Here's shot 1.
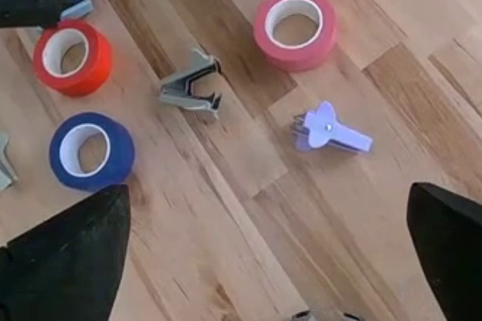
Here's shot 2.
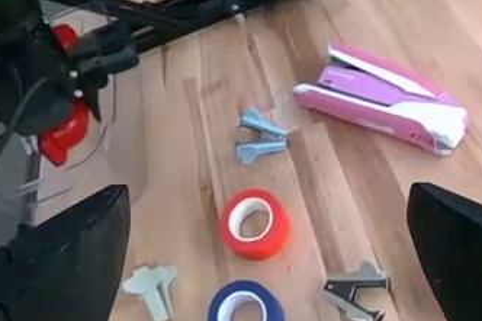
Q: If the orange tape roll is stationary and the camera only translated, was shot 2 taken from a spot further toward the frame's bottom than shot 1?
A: no
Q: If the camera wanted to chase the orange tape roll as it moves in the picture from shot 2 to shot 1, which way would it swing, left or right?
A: left
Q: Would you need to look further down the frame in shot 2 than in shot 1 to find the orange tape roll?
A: yes
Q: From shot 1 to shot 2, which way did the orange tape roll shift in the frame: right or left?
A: right
